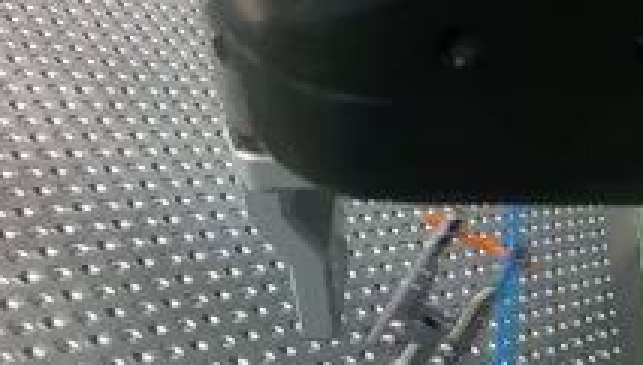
- closest to cam between the surface at [526, 248] and the surface at [110, 221]? Answer in JSON.
- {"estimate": "surface at [110, 221]"}
- For the surface at [460, 303] and the surface at [176, 43], whose distance to the camera is larger? Answer in JSON.
- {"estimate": "surface at [176, 43]"}
- Out of the surface at [140, 98] and the surface at [4, 288], which one is the farther away? Answer in JSON.
- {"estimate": "surface at [140, 98]"}
- What depth would a depth sensor at the camera report for the surface at [532, 215], in millimetres? Answer in JSON.
- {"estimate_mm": 659}
